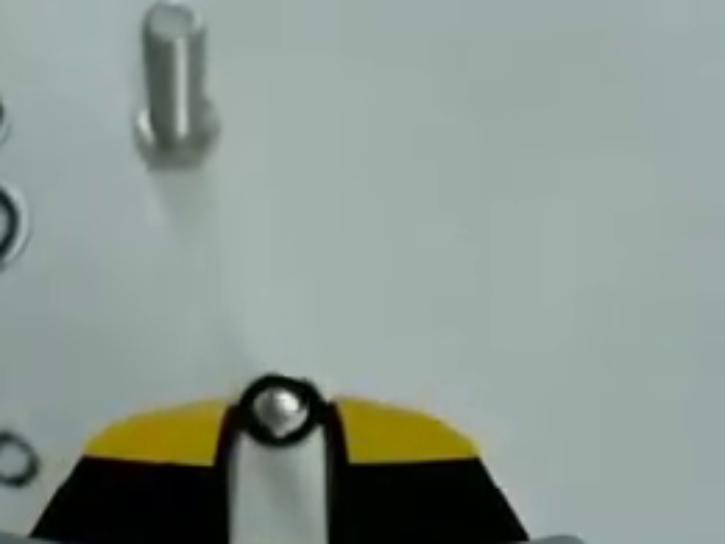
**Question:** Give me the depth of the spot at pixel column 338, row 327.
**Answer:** 20.7 centimeters

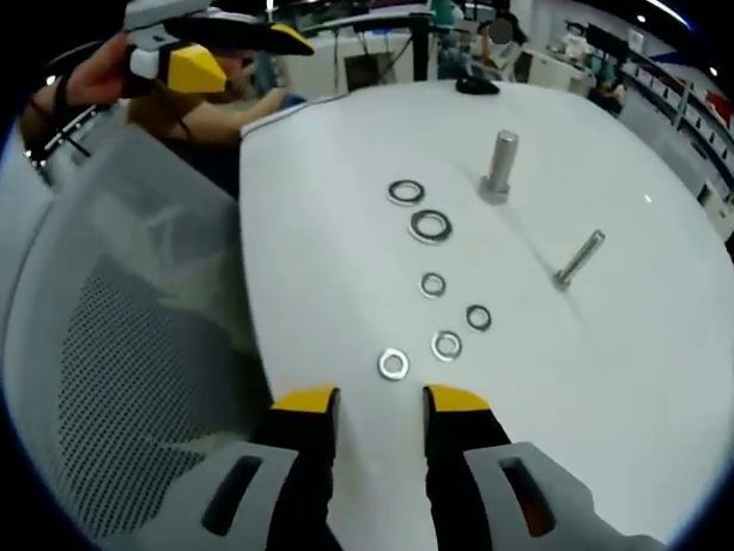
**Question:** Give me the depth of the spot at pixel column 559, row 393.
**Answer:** 11.7 centimeters

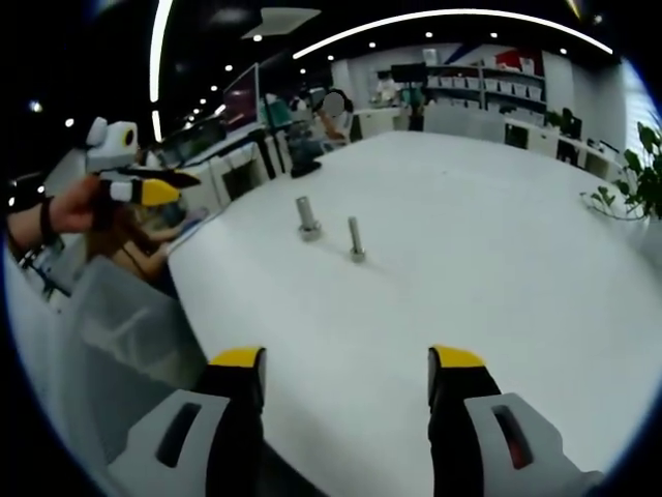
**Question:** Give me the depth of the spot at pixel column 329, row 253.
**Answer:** 31.1 centimeters

